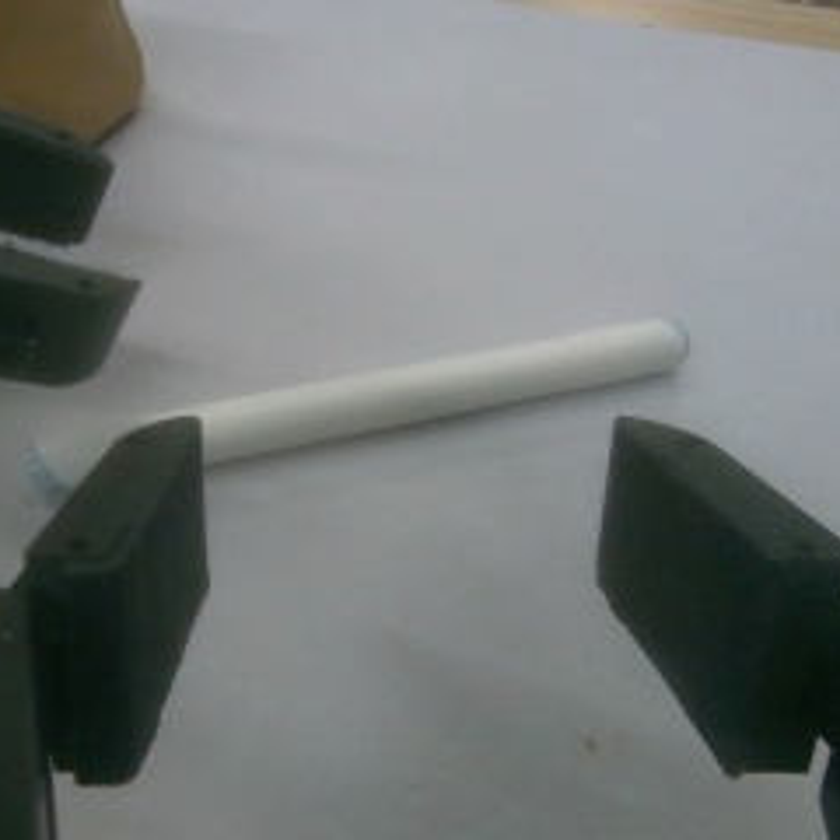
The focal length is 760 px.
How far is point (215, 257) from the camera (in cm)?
21.2
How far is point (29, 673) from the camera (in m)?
0.058
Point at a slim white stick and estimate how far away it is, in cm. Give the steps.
Position in the image: (260, 425)
Edge pixels: (32, 469), (687, 338)
Apparent size = sqrt((687 - 32)^2 + (469 - 338)^2) = 668 px
Actual size ≈ 14.4 cm
Distance = focal length * actual size / apparent size = 760 * 14.4 / 668 = 16.4 cm
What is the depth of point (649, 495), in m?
0.087
